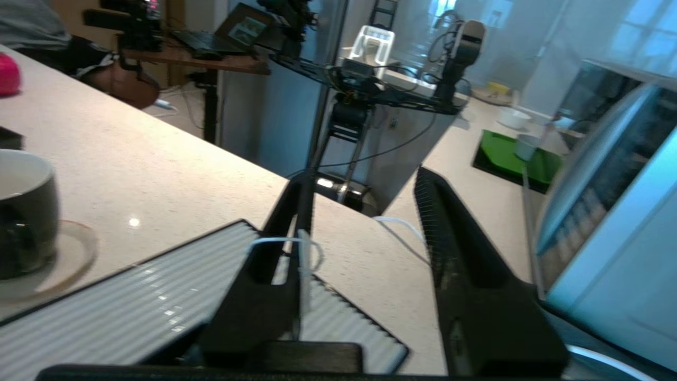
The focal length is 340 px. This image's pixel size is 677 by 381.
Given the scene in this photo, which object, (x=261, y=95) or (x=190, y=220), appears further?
(x=261, y=95)

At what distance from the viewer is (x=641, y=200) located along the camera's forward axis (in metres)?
0.289

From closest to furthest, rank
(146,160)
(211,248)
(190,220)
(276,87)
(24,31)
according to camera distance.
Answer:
(211,248) → (190,220) → (146,160) → (24,31) → (276,87)

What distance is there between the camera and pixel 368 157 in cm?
158.9

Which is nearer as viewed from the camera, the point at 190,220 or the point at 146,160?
the point at 190,220

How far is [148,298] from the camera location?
0.148 meters

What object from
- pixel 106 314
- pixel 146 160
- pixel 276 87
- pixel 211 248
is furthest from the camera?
pixel 276 87

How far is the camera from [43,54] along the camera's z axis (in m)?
1.209

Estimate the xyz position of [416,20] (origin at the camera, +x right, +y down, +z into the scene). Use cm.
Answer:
(41.7, -92.5, 181.6)

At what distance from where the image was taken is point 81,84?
704 millimetres

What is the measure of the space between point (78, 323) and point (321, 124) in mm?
1682

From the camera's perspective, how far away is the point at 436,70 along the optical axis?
1.699m

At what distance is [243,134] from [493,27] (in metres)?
1.489

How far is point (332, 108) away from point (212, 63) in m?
0.476

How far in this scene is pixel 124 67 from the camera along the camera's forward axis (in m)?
1.276

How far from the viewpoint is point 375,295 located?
0.375 meters

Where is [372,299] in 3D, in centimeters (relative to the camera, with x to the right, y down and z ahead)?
(3.6, 11.4, 37.0)

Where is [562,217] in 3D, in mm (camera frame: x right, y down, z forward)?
(299, 32, 453)

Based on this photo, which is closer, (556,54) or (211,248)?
(211,248)

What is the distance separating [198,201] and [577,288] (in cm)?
45.1

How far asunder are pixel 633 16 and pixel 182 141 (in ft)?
4.645

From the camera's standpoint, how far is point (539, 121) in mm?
1290
